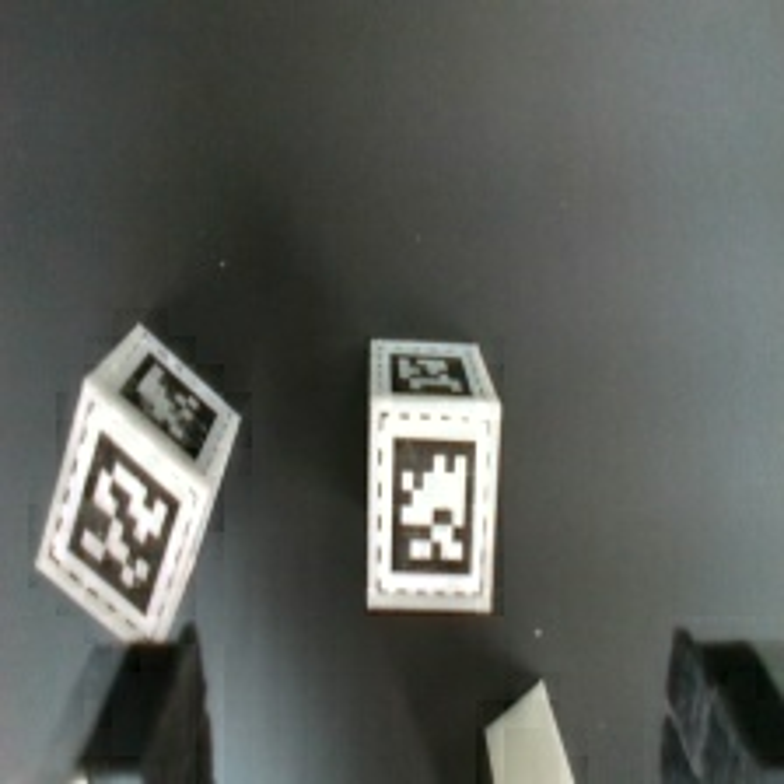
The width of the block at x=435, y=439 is 3.0 cm.
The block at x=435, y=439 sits 12.9 cm from the camera.
